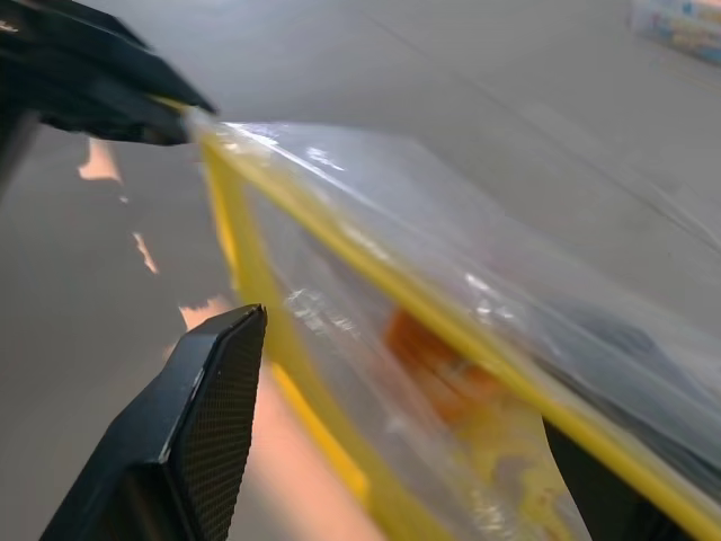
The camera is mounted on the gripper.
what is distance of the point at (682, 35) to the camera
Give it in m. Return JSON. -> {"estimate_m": 0.331}
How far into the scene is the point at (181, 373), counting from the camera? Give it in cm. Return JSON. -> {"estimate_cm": 6.9}
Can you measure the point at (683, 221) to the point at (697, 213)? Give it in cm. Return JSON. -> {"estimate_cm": 0.9}
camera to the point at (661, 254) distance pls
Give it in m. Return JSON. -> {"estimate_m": 0.212}
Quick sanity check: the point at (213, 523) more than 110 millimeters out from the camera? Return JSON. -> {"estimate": false}
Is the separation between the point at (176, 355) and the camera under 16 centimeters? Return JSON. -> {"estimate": true}
